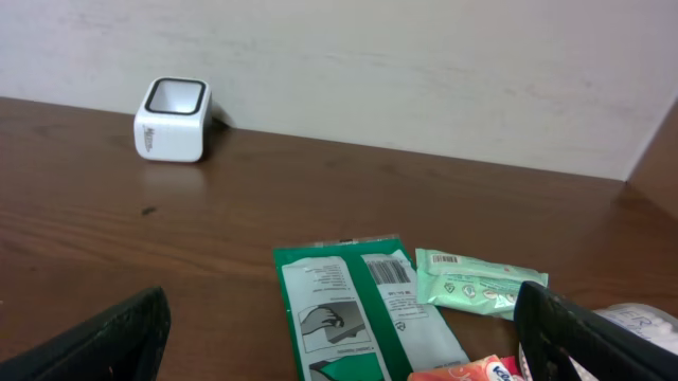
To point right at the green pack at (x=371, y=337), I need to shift 0.027 m right and 0.143 m down.
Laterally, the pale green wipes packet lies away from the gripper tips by 0.117 m right.
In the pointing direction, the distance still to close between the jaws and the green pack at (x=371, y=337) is 0.122 m.
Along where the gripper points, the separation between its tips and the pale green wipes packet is 0.179 m.
